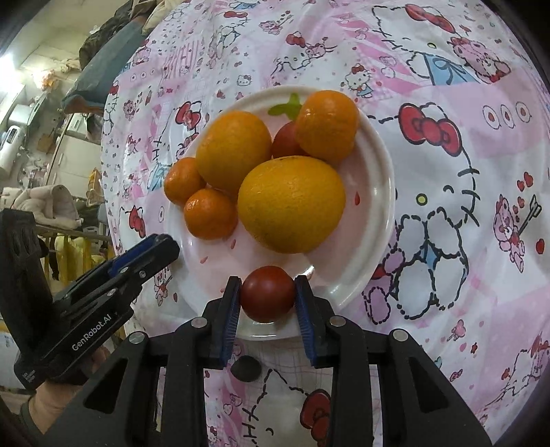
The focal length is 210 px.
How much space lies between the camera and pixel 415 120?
97 mm

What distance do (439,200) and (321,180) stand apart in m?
0.07

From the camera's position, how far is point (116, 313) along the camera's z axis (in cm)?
8.9

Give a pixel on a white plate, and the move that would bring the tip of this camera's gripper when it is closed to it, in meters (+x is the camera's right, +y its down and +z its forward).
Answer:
(378,165), offset (0.061, -0.072, -0.026)

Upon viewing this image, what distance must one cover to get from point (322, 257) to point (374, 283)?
37 mm

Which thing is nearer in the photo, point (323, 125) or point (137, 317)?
point (323, 125)

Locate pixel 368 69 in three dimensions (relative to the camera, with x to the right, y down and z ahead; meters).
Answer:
(0.079, -0.124, 0.116)

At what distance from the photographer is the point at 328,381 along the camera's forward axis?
11.4cm

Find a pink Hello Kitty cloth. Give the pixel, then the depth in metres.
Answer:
[447,206], 0.087 metres

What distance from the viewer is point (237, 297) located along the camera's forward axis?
101 millimetres

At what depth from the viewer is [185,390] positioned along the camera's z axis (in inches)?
1.67

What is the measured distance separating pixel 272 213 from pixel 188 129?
0.20 meters

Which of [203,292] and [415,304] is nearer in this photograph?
[415,304]

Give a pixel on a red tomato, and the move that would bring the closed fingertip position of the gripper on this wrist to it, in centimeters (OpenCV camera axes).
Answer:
[285,141], offset (1.2, -9.6, 0.6)

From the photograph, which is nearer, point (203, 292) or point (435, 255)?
point (435, 255)

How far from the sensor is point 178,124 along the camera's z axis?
24.0 cm

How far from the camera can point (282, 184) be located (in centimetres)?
10.0

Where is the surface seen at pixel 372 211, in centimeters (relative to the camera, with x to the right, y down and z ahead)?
(5.8, -0.9, 10.5)

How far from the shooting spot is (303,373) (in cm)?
12.6

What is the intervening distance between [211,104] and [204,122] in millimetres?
24
